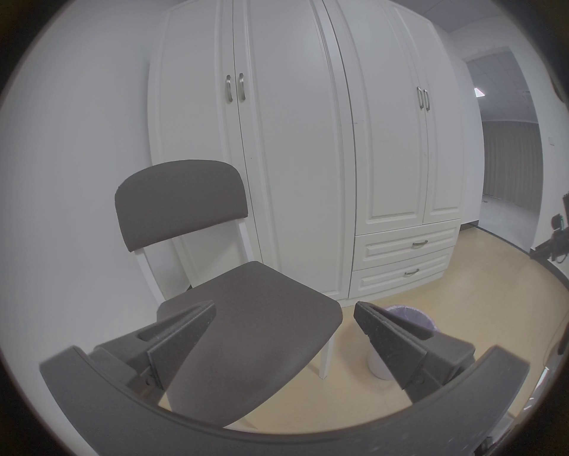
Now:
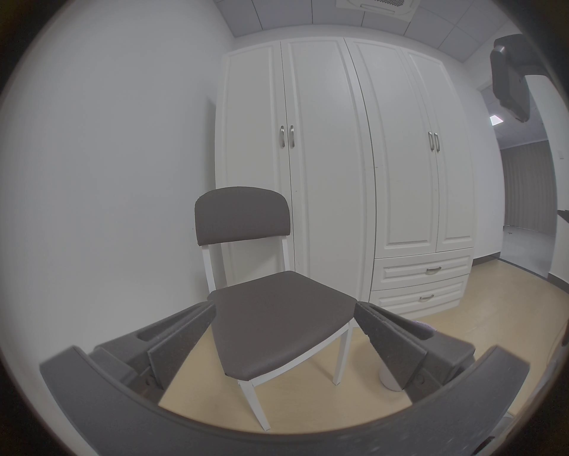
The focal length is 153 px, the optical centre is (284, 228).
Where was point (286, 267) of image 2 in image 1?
[249, 257]
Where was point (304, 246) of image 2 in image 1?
[268, 228]
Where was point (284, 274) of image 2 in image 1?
[247, 267]
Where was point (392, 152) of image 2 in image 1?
[375, 105]
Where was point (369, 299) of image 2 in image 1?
[350, 280]
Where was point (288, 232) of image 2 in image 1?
[245, 214]
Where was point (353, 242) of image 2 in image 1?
[329, 218]
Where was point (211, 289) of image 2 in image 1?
[159, 300]
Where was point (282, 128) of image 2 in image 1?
[228, 78]
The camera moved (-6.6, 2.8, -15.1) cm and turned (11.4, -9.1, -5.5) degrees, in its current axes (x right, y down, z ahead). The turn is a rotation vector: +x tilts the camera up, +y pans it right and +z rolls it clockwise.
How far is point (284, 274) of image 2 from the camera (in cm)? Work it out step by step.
Same point in image 1: (247, 267)
Lens distortion: small
Corrected for the turn = (247, 267) rotated by (-11.4, 9.1, 5.5) degrees = (265, 297)
Shift in y = 297 - 274 = 23 px
Pixels from centre = 297 - 228 = 69 px
Depth = (focal length × move down - pixels from centre × move ahead) / shift = (153 × 2.8 - 69 × (-15.1)) / 23 = (428.4 - (-1041.9)) / 23 = 1470.3 / 23 = 63.9 cm
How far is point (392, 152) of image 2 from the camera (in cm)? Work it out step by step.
Same point in image 1: (375, 105)
Lens distortion: too large to triangulate
Estimated depth ≈ 59.9 cm
